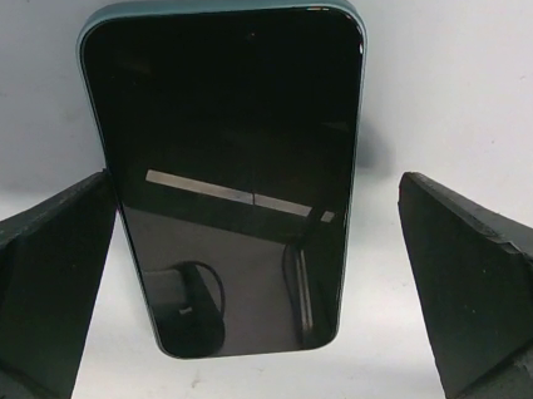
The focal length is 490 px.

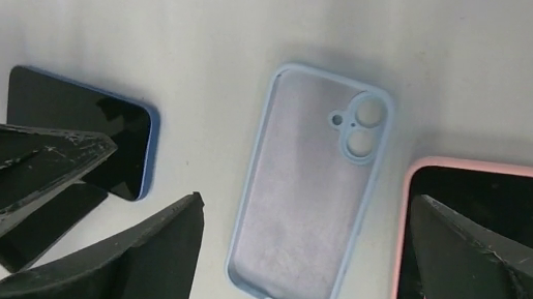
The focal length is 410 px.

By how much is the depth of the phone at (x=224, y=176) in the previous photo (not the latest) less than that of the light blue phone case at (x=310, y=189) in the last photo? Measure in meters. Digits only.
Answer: 0.107
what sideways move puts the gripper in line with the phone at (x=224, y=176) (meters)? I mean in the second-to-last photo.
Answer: left 0.009
